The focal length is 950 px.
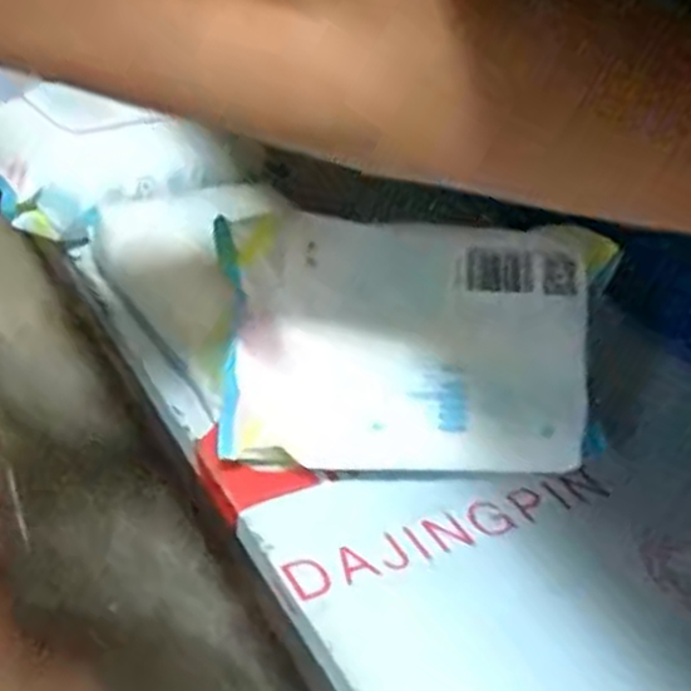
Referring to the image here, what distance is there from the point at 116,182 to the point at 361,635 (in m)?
0.30

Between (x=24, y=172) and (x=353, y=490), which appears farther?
(x=24, y=172)

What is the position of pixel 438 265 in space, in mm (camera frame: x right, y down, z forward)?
(39, -33, 415)

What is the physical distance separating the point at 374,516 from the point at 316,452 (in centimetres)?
3.8

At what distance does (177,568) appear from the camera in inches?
28.81

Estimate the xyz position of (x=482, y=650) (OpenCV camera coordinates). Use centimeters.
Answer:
(5.3, 11.8, 36.6)

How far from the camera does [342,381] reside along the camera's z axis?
0.41 m

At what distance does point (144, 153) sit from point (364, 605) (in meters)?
0.30

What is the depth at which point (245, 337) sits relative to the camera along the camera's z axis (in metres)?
0.42

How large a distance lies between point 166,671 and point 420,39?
1.768 feet

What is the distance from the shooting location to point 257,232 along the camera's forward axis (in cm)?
40.8

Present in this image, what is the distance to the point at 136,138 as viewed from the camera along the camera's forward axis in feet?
1.81

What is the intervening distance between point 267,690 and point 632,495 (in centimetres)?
32.4

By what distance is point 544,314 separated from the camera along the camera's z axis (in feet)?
1.40

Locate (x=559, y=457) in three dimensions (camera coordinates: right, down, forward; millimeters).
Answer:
(94, 50, 429)

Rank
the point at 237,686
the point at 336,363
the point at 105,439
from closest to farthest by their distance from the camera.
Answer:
the point at 336,363 → the point at 237,686 → the point at 105,439

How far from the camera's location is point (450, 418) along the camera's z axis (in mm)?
412

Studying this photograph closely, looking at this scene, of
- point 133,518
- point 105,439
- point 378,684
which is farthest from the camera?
point 105,439

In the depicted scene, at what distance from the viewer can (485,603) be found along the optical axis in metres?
0.39

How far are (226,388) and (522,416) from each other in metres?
0.13

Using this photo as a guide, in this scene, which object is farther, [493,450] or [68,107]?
[68,107]

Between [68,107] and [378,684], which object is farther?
[68,107]

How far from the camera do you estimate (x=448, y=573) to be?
0.40m
